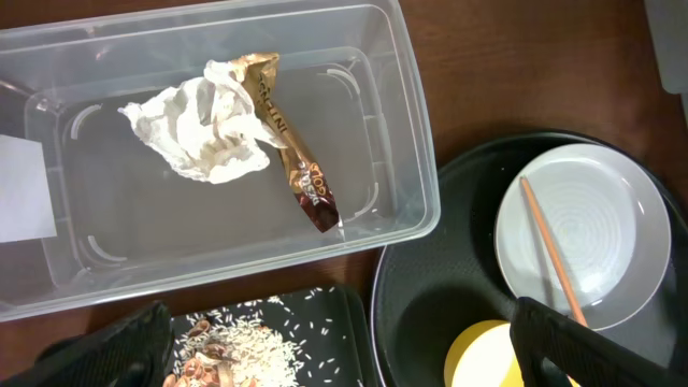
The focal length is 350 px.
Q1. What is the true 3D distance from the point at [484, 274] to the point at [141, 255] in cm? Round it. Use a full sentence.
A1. The distance of the point at [484, 274] from the point at [141, 255] is about 34 cm.

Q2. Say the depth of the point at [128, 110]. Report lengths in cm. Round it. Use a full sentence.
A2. The range from the camera to the point at [128, 110] is 28 cm.

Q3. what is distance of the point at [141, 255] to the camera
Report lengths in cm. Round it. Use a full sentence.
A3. The depth at the point at [141, 255] is 33 cm.

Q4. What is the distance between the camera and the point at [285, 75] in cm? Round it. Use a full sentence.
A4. The estimated depth of the point at [285, 75] from the camera is 35 cm.

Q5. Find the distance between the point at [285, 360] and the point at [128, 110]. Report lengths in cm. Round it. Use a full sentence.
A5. Measured point to point, the point at [285, 360] and the point at [128, 110] are 26 cm apart.

